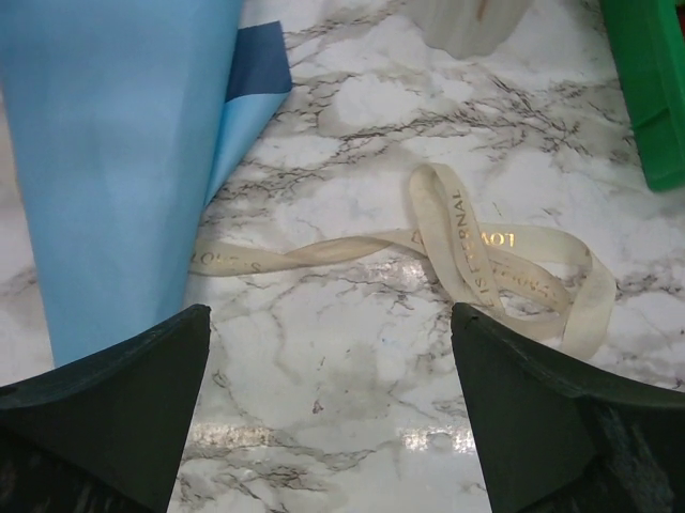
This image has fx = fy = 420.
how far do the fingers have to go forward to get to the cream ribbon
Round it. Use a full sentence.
To be level with the cream ribbon, the gripper must still advance 11 cm.
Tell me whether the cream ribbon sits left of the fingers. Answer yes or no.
No
